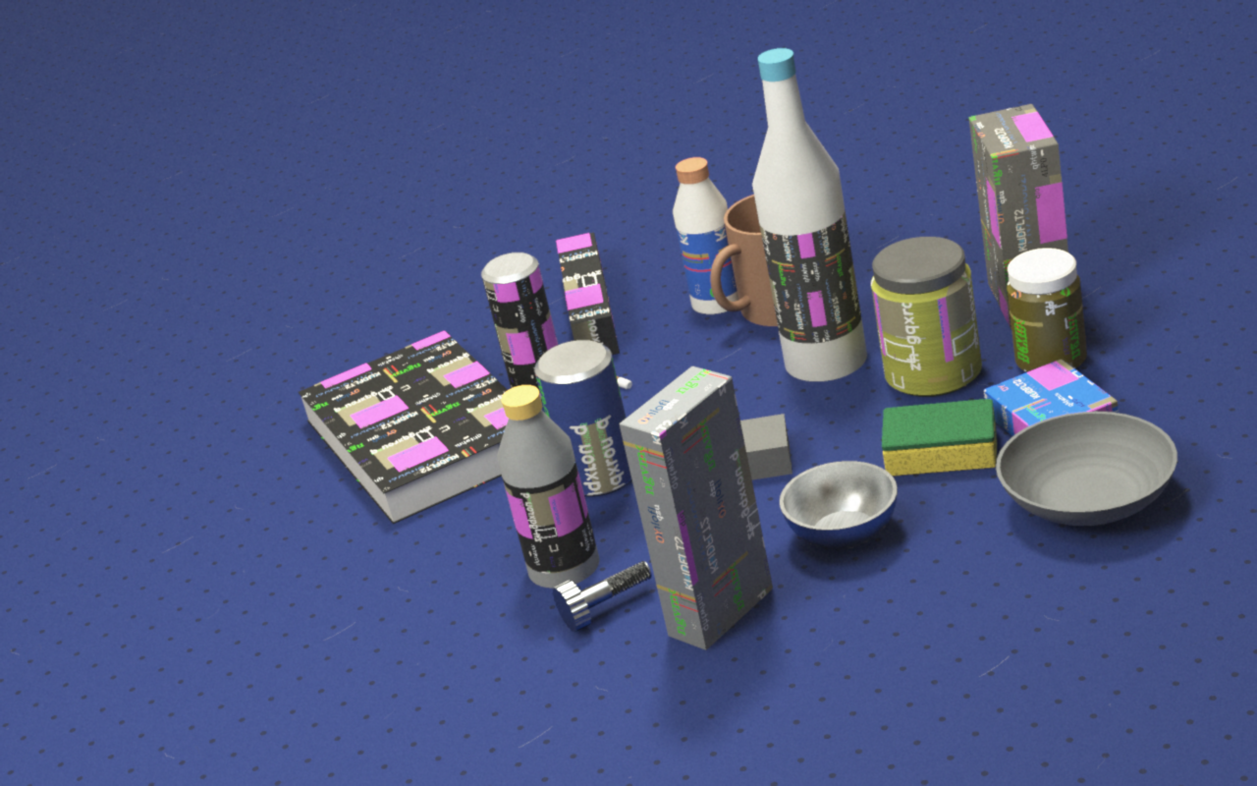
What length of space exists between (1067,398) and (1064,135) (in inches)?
22.15

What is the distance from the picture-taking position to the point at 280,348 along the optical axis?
6.912 ft

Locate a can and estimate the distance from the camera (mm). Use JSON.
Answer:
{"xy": [519, 314], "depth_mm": 1863}

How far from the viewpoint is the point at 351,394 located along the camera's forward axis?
6.318ft

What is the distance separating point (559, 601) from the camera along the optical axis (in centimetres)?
160.0

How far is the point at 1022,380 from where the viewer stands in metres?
1.735

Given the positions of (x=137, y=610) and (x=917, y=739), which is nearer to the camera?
(x=917, y=739)

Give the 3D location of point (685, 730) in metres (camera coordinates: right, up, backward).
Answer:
(0.041, -0.243, -1.476)

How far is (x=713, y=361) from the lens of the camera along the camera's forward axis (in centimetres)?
191.6

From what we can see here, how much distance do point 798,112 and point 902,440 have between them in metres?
0.295

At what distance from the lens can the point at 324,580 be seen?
1.730 m

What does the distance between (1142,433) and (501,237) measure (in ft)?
2.742

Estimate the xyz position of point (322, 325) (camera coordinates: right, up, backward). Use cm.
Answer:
(-31.9, 7.0, -213.2)

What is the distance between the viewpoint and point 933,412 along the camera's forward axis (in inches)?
67.37

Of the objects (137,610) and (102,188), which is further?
(102,188)

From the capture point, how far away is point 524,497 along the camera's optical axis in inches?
63.49

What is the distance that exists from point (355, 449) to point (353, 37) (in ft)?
3.851

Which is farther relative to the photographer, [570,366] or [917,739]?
[570,366]

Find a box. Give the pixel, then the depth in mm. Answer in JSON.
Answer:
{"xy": [697, 505], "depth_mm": 1502}
